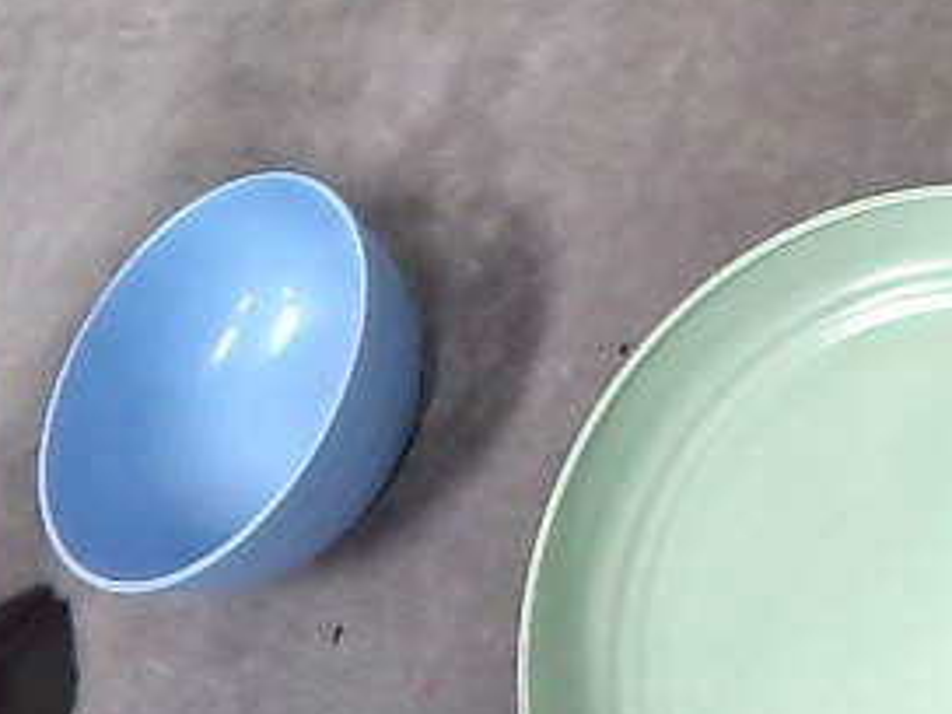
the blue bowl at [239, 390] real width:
12.9 cm
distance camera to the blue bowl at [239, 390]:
52.9 cm
